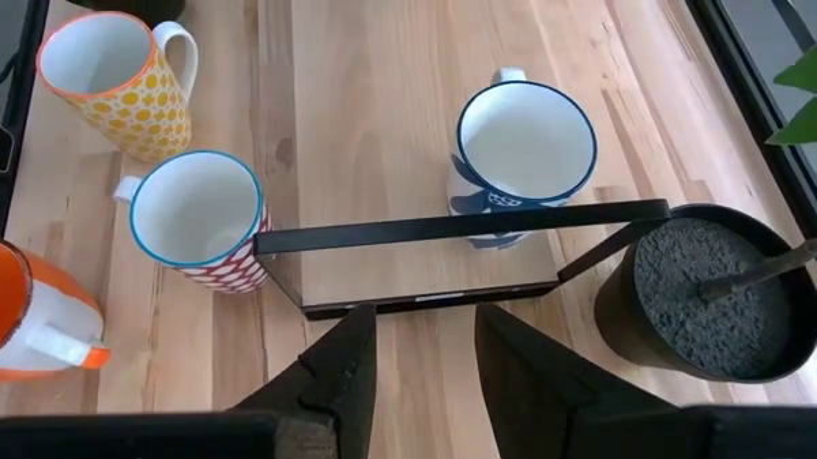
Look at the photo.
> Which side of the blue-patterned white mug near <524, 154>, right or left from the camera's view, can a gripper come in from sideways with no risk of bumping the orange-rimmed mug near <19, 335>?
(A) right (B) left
A
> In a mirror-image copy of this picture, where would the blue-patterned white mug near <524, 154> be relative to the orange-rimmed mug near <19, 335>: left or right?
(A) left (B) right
A
